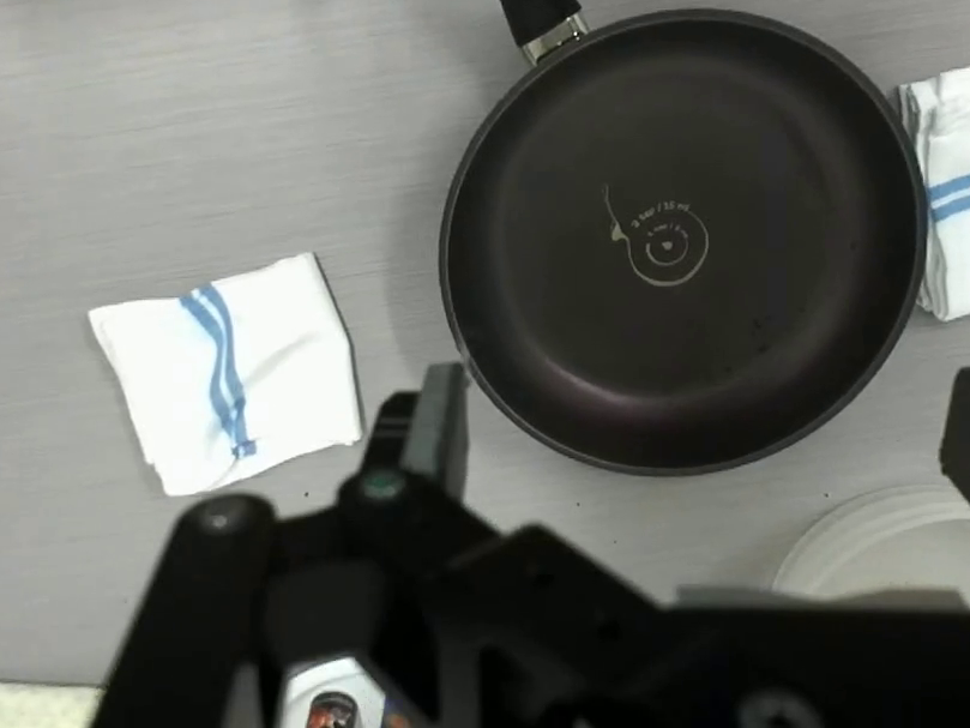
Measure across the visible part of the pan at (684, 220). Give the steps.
Physical size ≈ 27.9 cm
Edges: (458, 170), (915, 165)
Size in pixels = √((915 - 458)² + (170 - 165)²) = 457 px
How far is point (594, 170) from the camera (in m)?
0.59
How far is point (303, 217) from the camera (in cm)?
60.5
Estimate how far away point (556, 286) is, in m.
0.62
